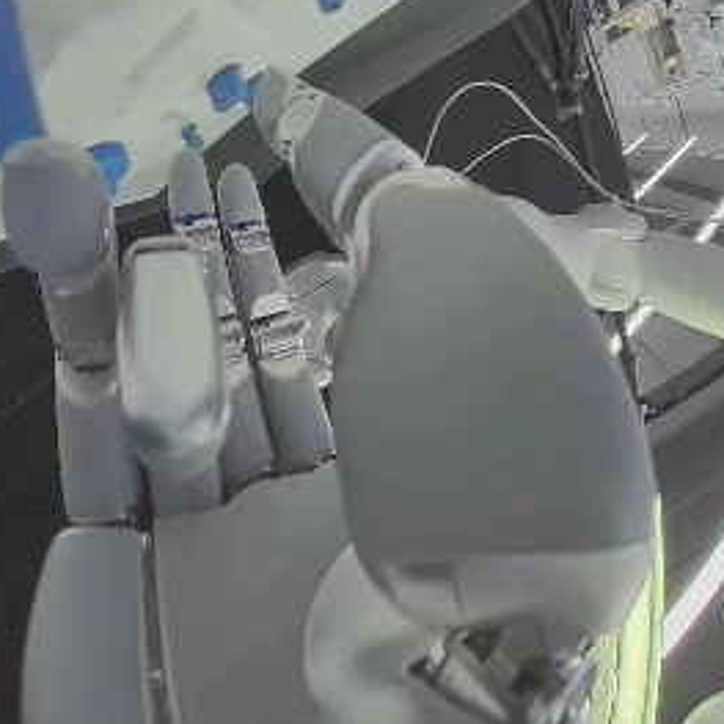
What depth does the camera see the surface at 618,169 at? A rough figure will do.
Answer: 119 centimetres
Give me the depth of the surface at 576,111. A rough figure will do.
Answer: 58 centimetres
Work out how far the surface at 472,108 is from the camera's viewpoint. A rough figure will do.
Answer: 61 centimetres
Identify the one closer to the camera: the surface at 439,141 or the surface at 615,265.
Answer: The surface at 615,265
